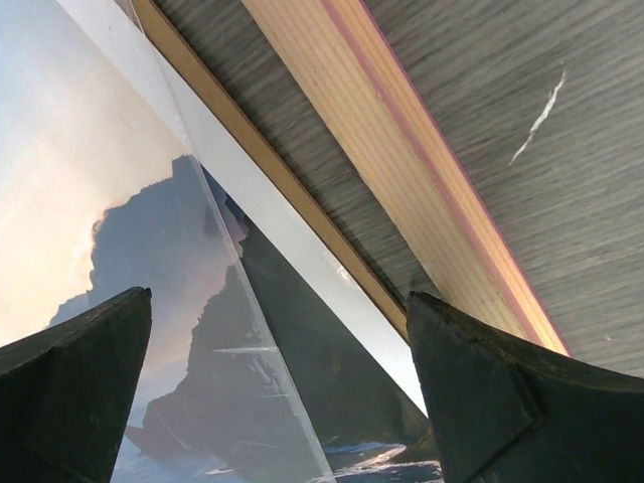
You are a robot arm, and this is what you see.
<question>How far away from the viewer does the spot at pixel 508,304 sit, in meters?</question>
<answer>approx. 0.140 m</answer>
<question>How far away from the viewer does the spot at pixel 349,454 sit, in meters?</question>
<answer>approx. 0.212 m</answer>
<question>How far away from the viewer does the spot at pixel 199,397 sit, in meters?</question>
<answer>approx. 0.215 m</answer>
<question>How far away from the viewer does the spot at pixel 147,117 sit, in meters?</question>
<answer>approx. 0.139 m</answer>
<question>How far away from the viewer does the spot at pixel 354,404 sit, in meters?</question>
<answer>approx. 0.192 m</answer>
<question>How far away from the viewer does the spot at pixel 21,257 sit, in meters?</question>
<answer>approx. 0.189 m</answer>
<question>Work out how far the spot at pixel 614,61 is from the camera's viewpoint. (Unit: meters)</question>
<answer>approx. 0.109 m</answer>
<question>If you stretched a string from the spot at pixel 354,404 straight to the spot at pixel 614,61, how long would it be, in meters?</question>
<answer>approx. 0.152 m</answer>
